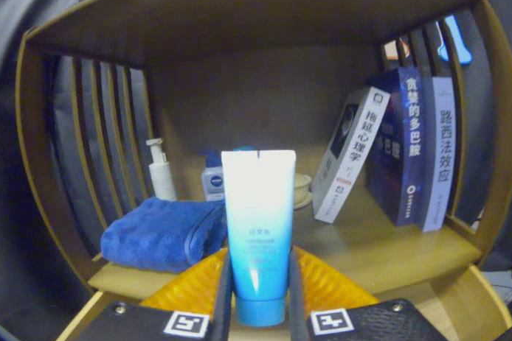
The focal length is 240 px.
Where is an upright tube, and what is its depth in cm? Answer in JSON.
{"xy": [258, 230], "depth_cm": 11.5}
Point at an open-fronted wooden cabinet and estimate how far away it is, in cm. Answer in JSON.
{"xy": [257, 2], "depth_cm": 23.5}
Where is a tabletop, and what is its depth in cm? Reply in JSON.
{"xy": [375, 252], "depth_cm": 27.0}
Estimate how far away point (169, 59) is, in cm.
43.4
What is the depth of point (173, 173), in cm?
54.1
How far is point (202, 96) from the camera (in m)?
0.498
